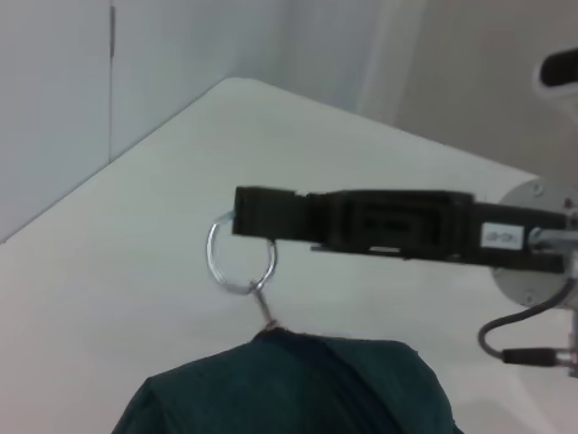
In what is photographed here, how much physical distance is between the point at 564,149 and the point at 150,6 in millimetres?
1071

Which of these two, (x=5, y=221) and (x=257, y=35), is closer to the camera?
(x=5, y=221)

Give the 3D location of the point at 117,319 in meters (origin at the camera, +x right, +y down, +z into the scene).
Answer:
(-0.120, 0.072, 0.524)

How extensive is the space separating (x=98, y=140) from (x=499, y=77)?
3.334 ft

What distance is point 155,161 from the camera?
669mm

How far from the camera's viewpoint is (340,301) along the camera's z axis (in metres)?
0.577

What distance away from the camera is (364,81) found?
129.4 centimetres

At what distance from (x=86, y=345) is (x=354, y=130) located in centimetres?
37.7

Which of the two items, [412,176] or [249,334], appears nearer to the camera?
[249,334]

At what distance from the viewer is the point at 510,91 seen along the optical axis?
4.777 feet

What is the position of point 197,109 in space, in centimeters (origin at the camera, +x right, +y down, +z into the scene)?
(-9.1, -10.8, 74.9)

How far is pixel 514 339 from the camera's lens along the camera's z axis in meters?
0.576

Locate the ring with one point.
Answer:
(240,254)

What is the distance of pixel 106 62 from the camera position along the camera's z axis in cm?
58.2

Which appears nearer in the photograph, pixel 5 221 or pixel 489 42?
pixel 5 221

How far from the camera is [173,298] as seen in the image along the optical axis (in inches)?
21.59

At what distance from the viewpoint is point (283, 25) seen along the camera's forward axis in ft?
2.883

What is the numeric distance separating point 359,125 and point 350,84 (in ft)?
1.531
